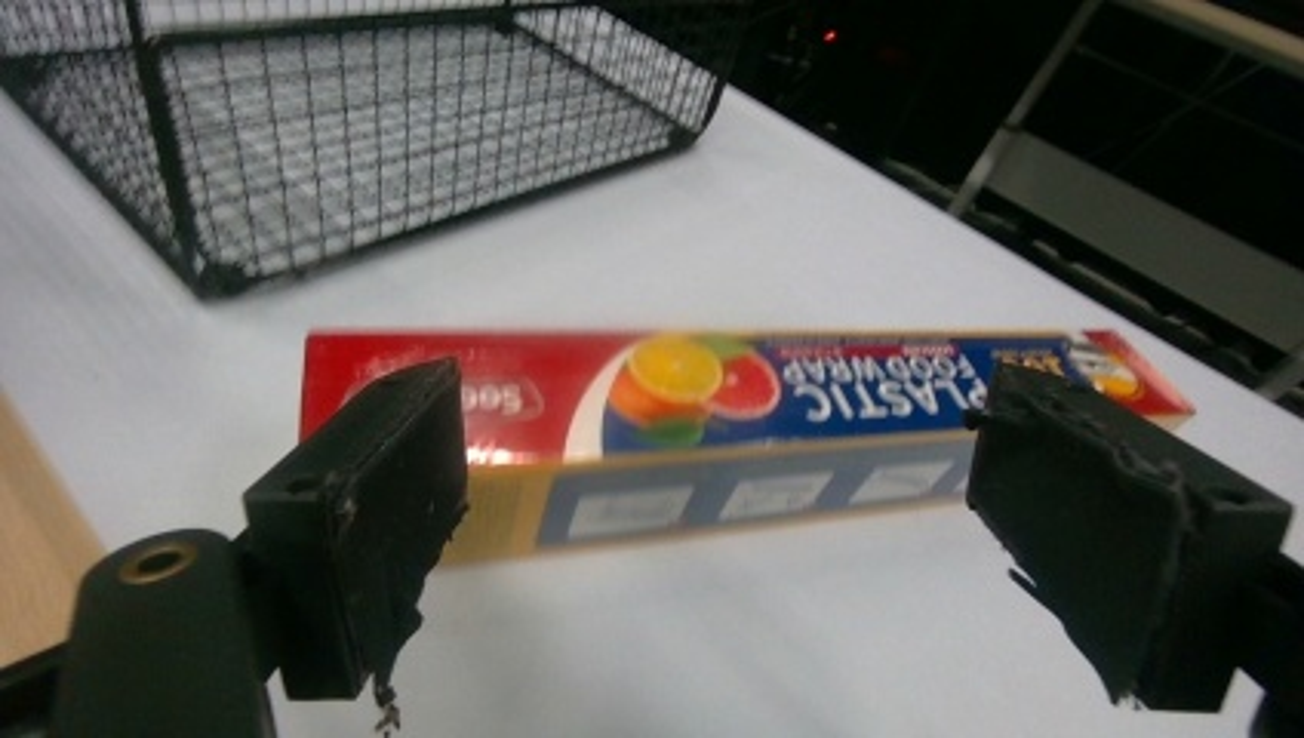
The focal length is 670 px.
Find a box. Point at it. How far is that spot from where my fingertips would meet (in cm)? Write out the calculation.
Where the fingertips would meet: pixel (703, 407), depth ≈ 11.2 cm
Box: pixel (650, 435), depth ≈ 19.2 cm
Ahead = object depth - fingertip depth = 19.2 - 11.2 = 8.0 cm
Right of the fingertips ≈ -0.9 cm
Down from the fingertips ≈ 1.3 cm
Straight-line distance = sqrt(ahead^2 + right^2 + down^2) = sqrt(8.0^2 + (-0.9)^2 + 1.3^2) = 8.2 cm
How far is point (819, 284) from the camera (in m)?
0.375
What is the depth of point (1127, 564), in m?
0.067
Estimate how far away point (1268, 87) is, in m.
1.523
